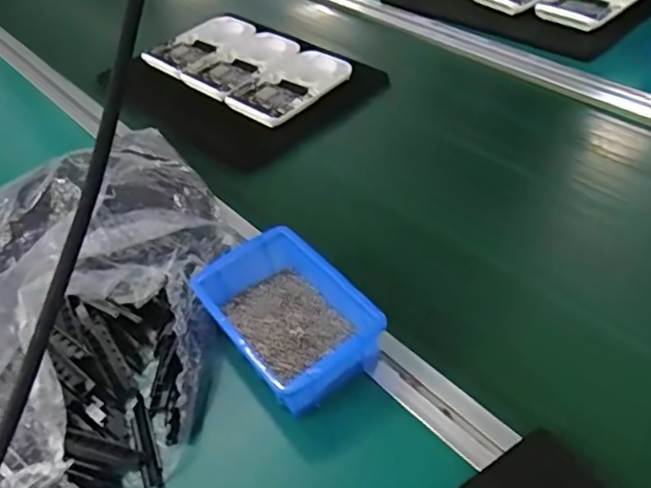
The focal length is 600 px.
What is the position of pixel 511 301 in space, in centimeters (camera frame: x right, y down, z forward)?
(23.9, 7.4, 76.9)

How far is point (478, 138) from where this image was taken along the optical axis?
0.848 m

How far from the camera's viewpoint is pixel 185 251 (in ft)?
1.765

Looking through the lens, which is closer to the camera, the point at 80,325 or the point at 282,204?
the point at 80,325

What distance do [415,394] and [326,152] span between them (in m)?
0.375

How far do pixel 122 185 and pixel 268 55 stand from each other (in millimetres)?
357

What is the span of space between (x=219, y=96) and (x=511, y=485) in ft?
1.845

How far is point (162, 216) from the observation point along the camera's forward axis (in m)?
0.541

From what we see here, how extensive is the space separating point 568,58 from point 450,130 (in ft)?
0.571

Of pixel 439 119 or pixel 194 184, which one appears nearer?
pixel 194 184

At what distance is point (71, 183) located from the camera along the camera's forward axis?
0.603 metres

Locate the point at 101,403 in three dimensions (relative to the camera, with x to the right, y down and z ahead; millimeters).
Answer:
(-179, 127, 479)

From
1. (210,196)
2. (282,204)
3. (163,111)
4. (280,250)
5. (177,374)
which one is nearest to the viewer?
(177,374)

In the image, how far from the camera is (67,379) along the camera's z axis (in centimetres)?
48.0

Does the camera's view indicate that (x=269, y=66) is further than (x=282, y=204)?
Yes

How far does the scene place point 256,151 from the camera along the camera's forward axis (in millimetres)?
684

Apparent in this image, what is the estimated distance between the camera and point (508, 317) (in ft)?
2.496

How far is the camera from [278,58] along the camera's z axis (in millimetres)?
819

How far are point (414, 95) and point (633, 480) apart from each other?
557 mm

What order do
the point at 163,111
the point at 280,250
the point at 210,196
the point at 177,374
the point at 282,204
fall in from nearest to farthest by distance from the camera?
the point at 177,374, the point at 280,250, the point at 210,196, the point at 282,204, the point at 163,111

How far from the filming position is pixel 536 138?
841 millimetres

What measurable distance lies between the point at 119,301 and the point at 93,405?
0.318 feet

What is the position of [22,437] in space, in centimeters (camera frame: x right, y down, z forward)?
(-22.0, 14.1, 43.6)
